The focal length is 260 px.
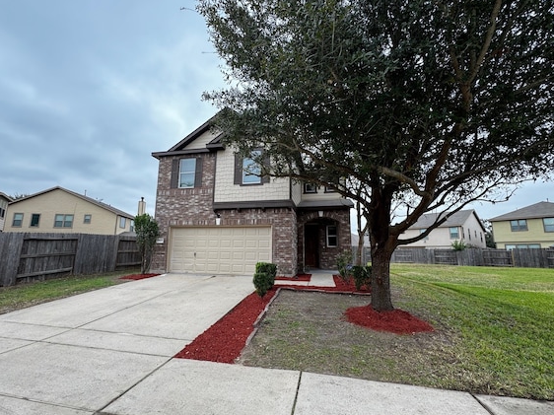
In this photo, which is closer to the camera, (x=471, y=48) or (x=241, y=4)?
(x=471, y=48)

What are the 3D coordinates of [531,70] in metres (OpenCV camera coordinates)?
(3.90, -2.10, 4.24)

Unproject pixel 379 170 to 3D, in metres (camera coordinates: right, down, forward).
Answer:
(1.74, -0.64, 4.61)

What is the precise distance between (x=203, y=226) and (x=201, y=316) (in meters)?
6.54

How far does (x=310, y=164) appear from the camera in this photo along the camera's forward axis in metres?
7.16

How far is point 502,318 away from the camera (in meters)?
6.00

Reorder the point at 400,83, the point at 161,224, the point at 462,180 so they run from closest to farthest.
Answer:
the point at 400,83, the point at 462,180, the point at 161,224

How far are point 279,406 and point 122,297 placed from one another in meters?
6.38

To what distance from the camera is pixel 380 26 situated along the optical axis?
453cm

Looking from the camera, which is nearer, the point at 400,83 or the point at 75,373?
the point at 75,373

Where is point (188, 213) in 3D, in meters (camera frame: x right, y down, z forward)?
(-4.00, 0.27, 11.80)

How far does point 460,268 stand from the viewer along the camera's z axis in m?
19.0

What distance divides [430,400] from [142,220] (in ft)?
37.3

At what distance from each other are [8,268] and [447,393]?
12308 mm

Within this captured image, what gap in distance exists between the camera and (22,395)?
260 cm

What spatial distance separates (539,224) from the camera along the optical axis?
87.3 feet

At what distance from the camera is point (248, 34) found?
487 centimetres

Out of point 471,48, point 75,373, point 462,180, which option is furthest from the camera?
point 462,180

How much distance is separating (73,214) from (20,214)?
417 centimetres

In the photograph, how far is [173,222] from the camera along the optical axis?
11910mm

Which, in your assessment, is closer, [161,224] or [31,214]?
[161,224]

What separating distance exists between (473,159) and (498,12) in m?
2.68

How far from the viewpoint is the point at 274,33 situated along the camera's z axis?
471 cm
